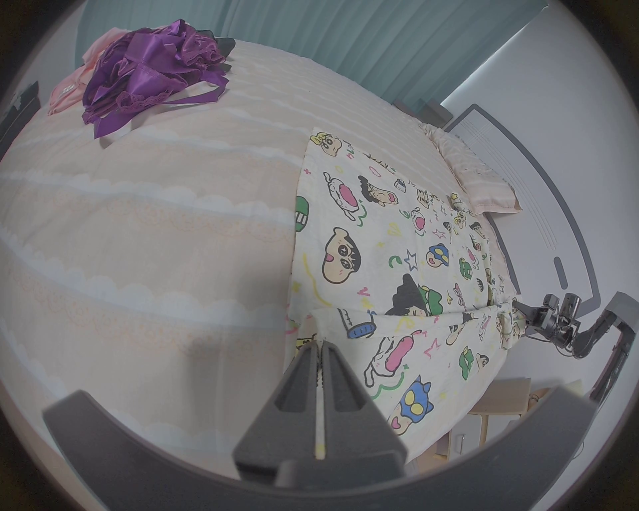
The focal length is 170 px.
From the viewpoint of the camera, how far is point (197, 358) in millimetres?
74

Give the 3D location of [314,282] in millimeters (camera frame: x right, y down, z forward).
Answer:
(-3, 19, 119)

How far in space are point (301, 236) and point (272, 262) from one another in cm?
3.0

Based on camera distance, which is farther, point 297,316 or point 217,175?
point 217,175

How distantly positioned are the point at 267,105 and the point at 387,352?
33.7 cm

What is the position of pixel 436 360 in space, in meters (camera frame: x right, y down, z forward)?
(0.115, 0.102, 0.131)

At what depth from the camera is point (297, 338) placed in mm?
102

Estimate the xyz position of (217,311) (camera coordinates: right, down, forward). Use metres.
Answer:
(-0.059, 0.033, 0.089)

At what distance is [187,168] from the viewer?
0.12 m

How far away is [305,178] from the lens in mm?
159

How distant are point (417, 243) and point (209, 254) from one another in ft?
0.77

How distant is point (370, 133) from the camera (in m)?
0.32

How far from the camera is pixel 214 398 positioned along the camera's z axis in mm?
68

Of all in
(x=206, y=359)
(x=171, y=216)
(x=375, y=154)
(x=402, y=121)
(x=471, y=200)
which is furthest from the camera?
(x=402, y=121)

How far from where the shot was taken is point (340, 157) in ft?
0.68

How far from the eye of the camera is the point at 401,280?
0.15 meters

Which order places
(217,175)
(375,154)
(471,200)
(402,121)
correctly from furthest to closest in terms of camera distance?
(402,121) > (471,200) > (375,154) > (217,175)

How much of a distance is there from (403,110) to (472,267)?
152.7 cm

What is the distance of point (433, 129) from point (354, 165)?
3.313ft

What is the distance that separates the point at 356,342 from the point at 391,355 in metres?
0.04

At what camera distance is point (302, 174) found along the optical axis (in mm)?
160

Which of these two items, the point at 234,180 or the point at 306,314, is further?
the point at 234,180

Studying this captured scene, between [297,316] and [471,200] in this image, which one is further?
[471,200]
